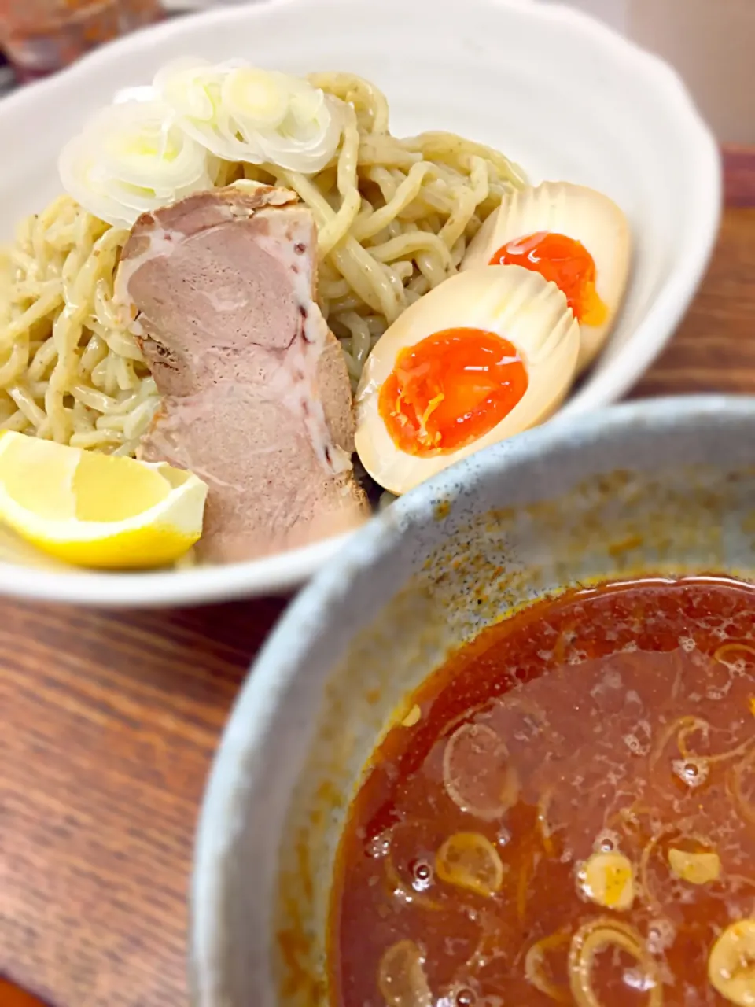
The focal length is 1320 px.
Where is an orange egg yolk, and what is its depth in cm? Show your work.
Pixel: (450, 390)
Edges: (387, 428), (517, 352)
Apparent span = sqrt((517 - 387)^2 + (428 - 352)^2) = 151 px
Physical span ≈ 3.1 cm
Depth = focal length * physical span / apparent span = 1320 * 3.1 / 151 = 27.1 cm
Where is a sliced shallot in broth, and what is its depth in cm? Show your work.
Pixel: (479, 772)
Edges: (463, 724), (495, 820)
Apparent span = sqrt((495 - 463)^2 + (820 - 724)^2) = 101 px
Physical span ≈ 1.6 cm
Depth = focal length * physical span / apparent span = 1320 * 1.6 / 101 = 20.9 cm
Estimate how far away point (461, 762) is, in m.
0.214
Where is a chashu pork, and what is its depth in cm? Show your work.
Pixel: (243, 367)
Edges: (200, 195), (288, 546)
Apparent span = sqrt((288 - 200)^2 + (546 - 195)^2) = 362 px
Physical span ≈ 7.8 cm
Depth = focal length * physical span / apparent span = 1320 * 7.8 / 362 = 28.4 cm
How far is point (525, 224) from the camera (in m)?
0.304
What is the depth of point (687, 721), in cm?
21.4
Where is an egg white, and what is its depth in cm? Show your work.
Pixel: (487, 312)
Edges: (359, 453), (560, 290)
Apparent span = sqrt((560 - 359)^2 + (453 - 290)^2) = 259 px
Physical span ≈ 5.5 cm
Depth = focal length * physical span / apparent span = 1320 * 5.5 / 259 = 28.0 cm
